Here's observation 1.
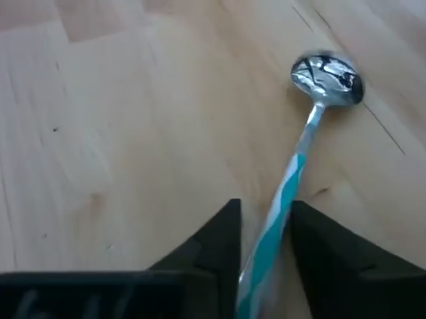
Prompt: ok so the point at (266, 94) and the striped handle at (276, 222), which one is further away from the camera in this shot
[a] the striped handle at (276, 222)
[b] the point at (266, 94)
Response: b

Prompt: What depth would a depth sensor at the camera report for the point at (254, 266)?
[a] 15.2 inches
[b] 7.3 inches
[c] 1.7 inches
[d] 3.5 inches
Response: d

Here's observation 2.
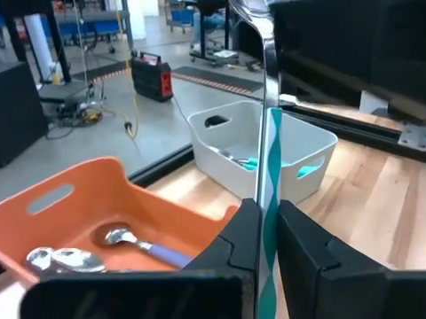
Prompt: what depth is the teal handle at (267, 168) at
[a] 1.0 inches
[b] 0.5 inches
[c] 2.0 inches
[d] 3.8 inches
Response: d

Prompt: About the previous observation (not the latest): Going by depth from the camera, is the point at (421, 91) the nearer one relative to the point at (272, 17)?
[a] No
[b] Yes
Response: b

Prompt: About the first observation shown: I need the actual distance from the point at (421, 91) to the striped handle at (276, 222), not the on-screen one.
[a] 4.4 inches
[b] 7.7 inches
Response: a

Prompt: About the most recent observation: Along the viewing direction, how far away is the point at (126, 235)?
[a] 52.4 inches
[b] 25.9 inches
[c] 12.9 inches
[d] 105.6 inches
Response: c

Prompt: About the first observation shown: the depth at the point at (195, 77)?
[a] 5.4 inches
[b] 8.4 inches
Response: a

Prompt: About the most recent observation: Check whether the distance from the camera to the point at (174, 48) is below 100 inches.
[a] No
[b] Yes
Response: a

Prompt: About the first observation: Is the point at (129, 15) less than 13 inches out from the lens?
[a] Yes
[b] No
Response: a

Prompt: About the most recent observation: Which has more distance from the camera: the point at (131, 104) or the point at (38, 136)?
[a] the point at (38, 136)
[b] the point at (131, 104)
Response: b

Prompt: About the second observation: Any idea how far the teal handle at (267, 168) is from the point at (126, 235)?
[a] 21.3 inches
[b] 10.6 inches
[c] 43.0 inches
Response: b

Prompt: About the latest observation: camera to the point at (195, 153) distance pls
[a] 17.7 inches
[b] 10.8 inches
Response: a

